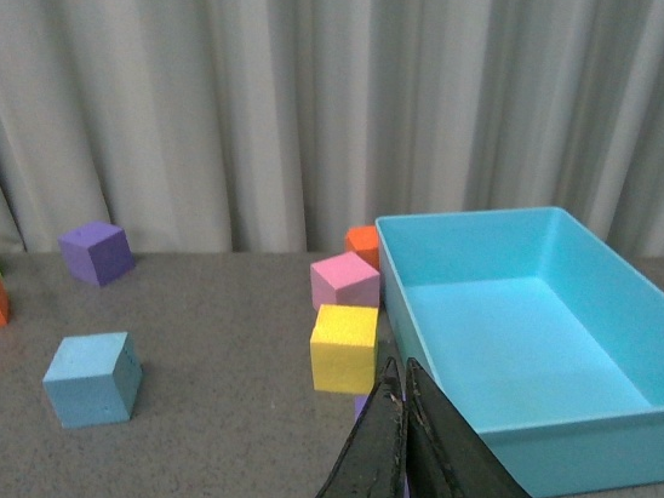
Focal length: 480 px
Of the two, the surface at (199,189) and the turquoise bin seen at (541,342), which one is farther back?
The surface at (199,189).
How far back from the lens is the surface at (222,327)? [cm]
About 56.6 cm.
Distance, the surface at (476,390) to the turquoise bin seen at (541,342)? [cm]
About 11.4 cm.
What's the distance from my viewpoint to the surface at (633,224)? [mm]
About 727 mm.
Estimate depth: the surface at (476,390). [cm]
About 46.4 cm.
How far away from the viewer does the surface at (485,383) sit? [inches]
About 18.6 in.
